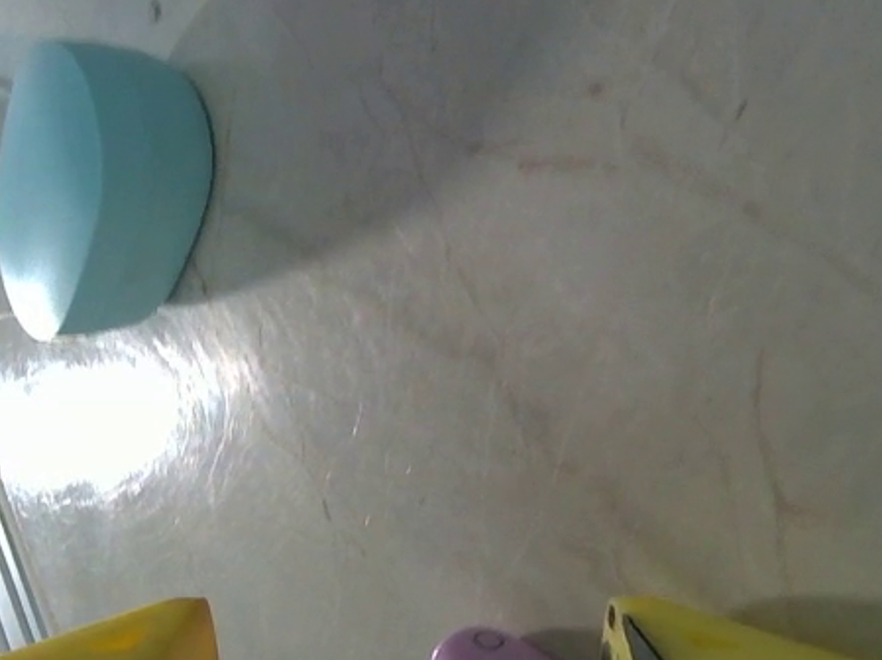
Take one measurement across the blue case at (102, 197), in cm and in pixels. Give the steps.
True size: about 5.3 cm
Opposite edges: (88, 332), (119, 47)
Apparent size = sqrt((119 - 88)^2 + (332 - 47)^2) = 287 px
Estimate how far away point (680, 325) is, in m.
0.085
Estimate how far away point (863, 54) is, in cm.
6.9
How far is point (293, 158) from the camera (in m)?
0.127
